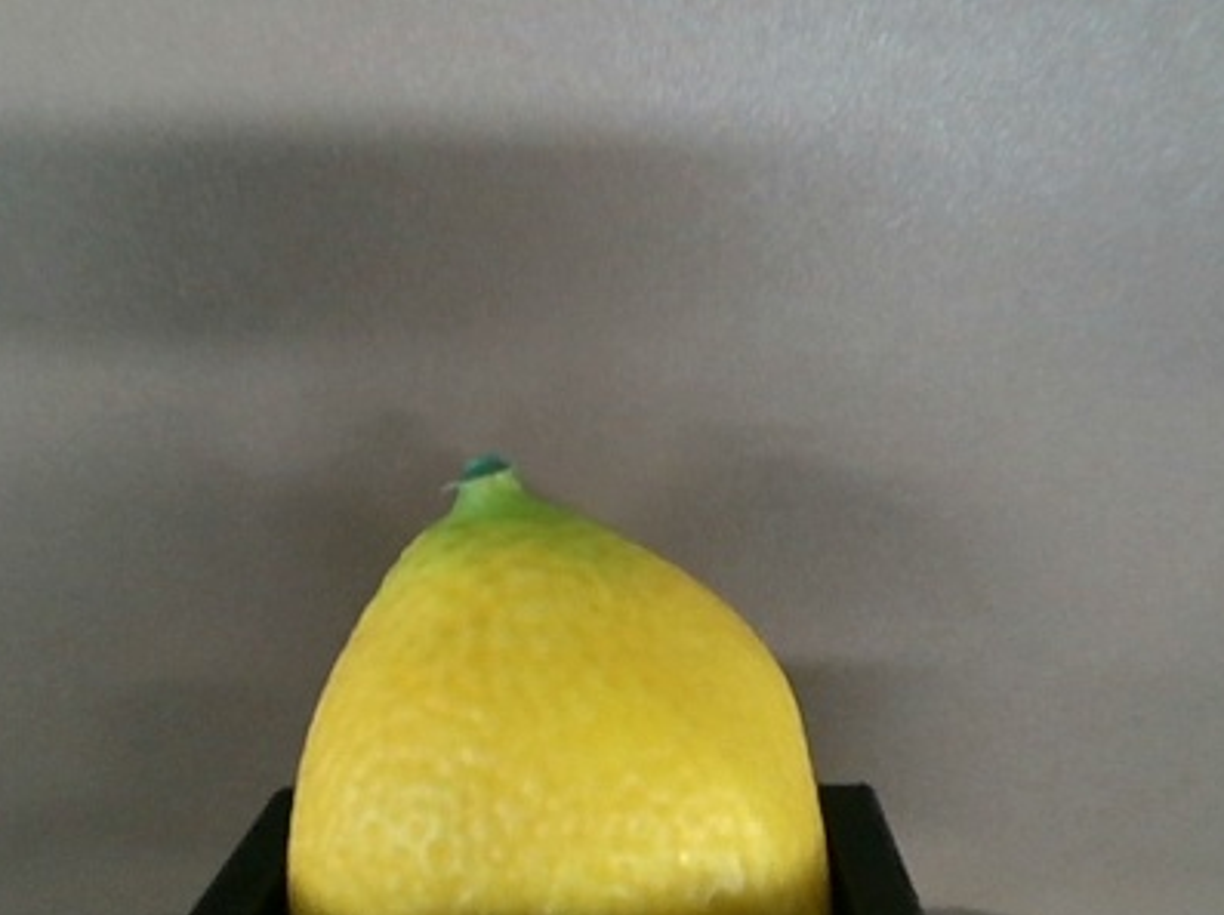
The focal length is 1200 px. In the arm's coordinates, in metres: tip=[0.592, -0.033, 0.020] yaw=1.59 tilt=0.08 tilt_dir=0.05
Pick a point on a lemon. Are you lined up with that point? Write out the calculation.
Lemon: pixel (556, 824)
Where the gripper would land: (576, 830)
Offset right in the image: about 0.001 m
Offset up in the image: about 0.027 m
Image right, in the arm's axes = (cos(yaw), sin(yaw)) = (cos(1.59), sin(1.59)) = (-0.019, 1.000)
Image up, in the arm's axes = (-sin(yaw), cos(yaw)) = (-1.000, -0.019)
Move = offset right * image right + offset up * image up = 0.001 * (-0.019, 1.000) + 0.027 * (-1.000, -0.019) = (-0.027, 0.000) m
Target = tip + move = (0.592, -0.033) + (-0.027, 0.000) = (0.565, -0.033) m
Length of the move = sqrt((-0.027)^2 + 0.000^2) = 0.027 m
Lined up (within 0.02 m)? 0.027 >= 0.02, so no
